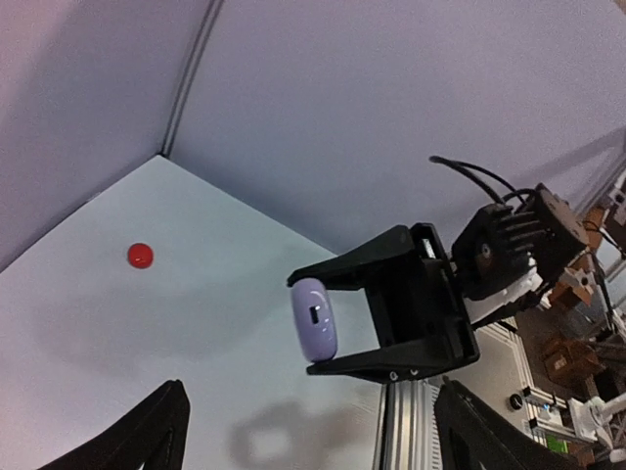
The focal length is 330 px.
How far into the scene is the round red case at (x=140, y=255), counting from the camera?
approximately 543 mm
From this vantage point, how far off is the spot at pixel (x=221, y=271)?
approximately 632 mm
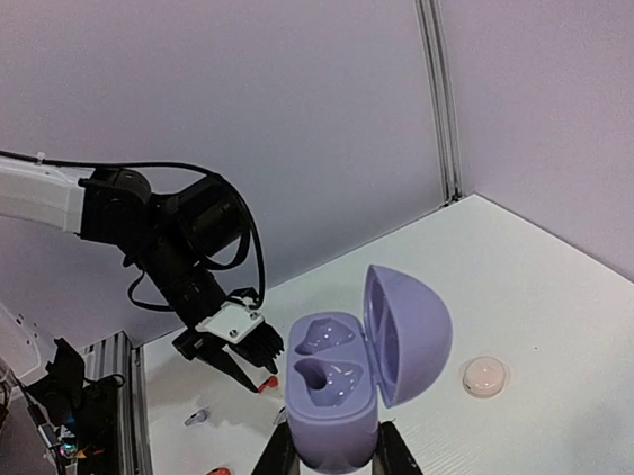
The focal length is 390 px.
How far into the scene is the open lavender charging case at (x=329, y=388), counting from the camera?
approximately 83 mm
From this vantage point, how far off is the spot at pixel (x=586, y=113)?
approximately 419 mm
